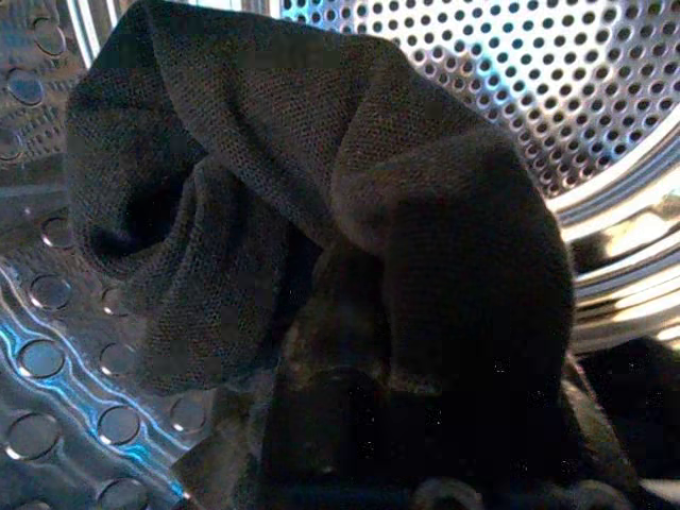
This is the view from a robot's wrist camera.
**Question:** I'd like the distance from the camera to the perforated drum wall at (554,85).
**Answer:** about 0.331 m

**Question:** Give the range difference of the surface at (381,19) relative to the surface at (190,241).
**Answer:** about 0.264 m

**Question:** Checking: how far is the surface at (129,281) from my camera right now?
**Answer:** about 0.082 m

**Question:** Work out how far the surface at (114,126) is from the camera's viewpoint.
**Answer:** about 0.078 m

**Question:** Give me the depth of the surface at (660,142).
**Answer:** about 0.327 m

